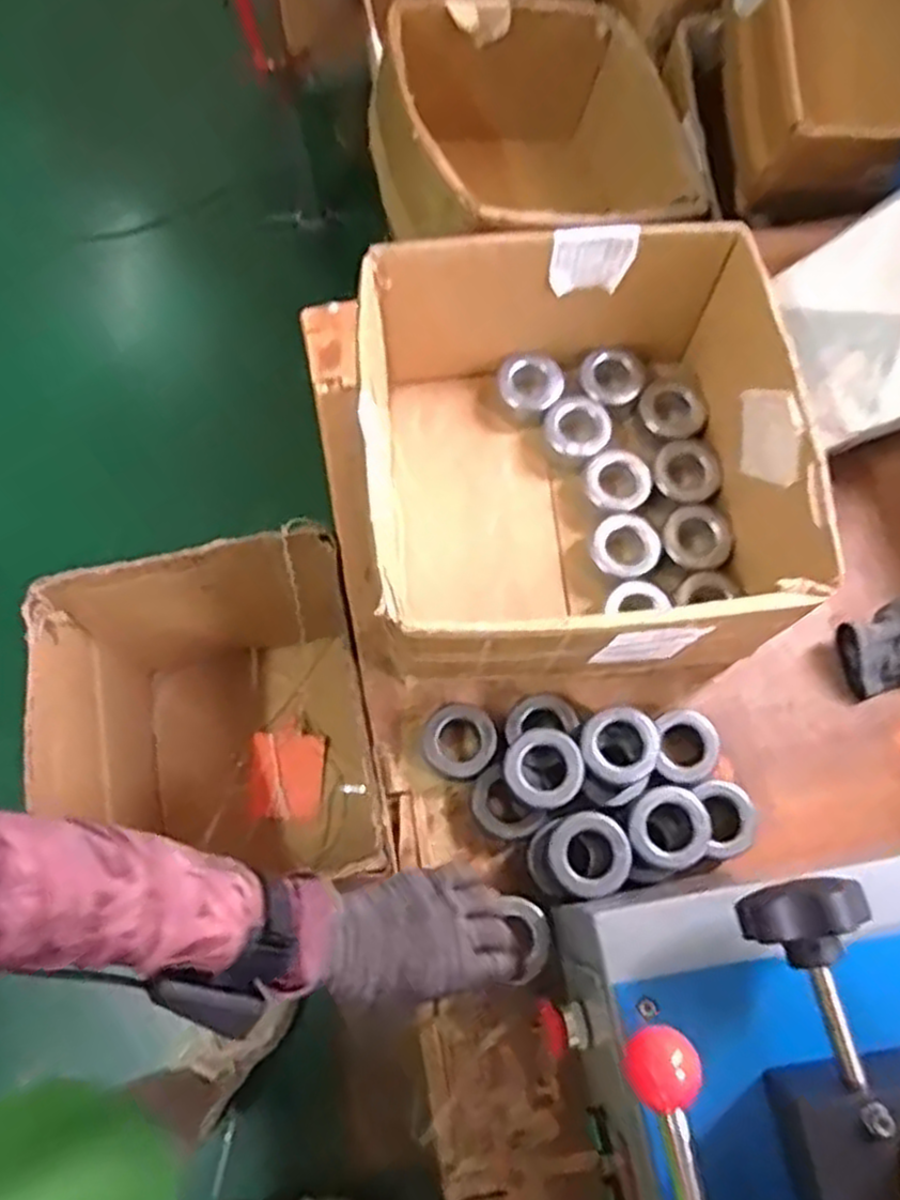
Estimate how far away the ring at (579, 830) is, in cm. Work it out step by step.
Edge pixels: (589, 811), (589, 900)
True span ≈ 6.6 cm
Apparent span = 900 − 811 = 89 px
Focal length ≈ 800 px
Depth = focal length × true span ÷ apparent span = 800 × 6.6 ÷ 89 = 59.3 cm
